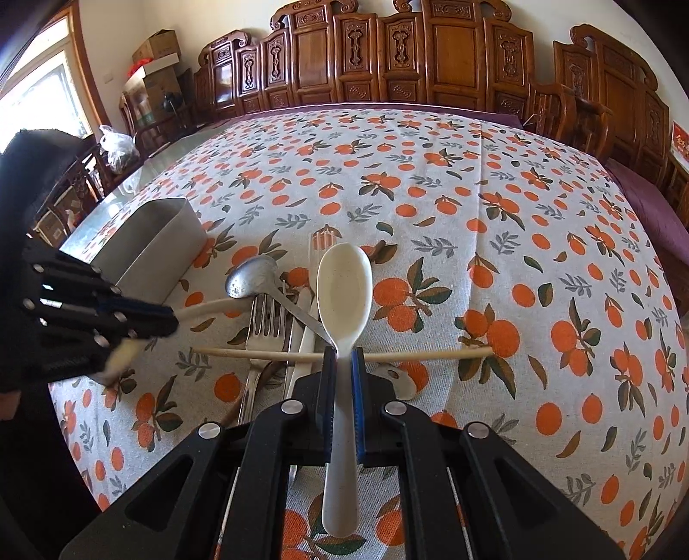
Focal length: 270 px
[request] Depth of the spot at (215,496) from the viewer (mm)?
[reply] 48 mm, roughly.
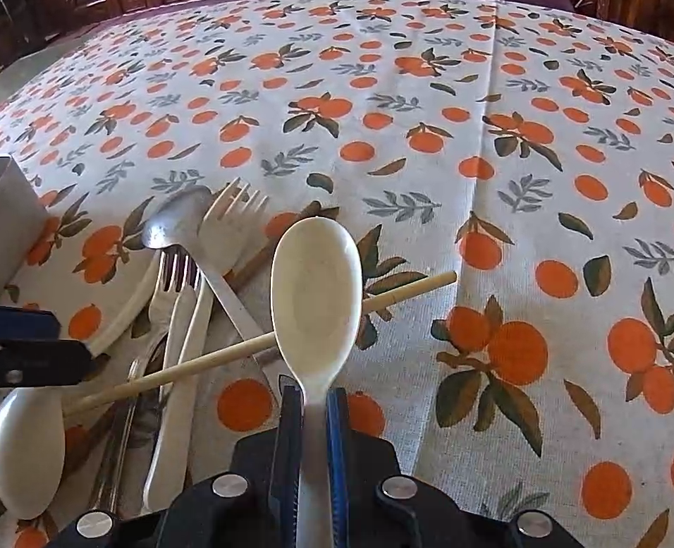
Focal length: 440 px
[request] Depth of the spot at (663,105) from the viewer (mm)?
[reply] 277 mm, roughly.
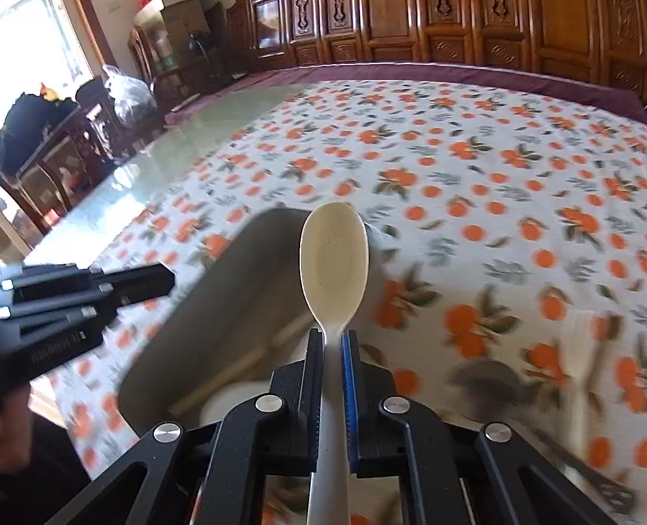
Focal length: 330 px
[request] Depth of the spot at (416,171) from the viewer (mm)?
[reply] 360 mm, roughly.
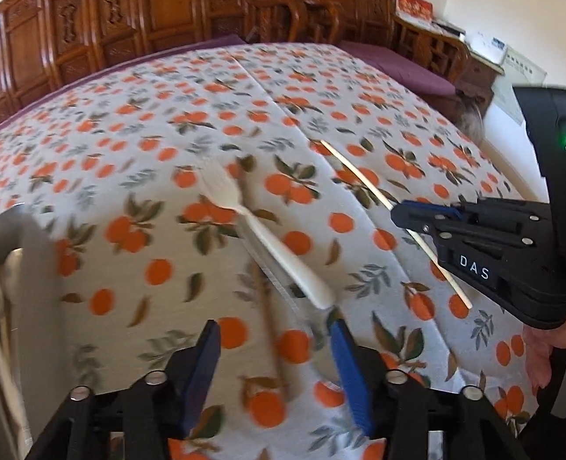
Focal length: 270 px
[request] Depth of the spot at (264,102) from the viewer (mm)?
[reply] 335 mm, roughly.
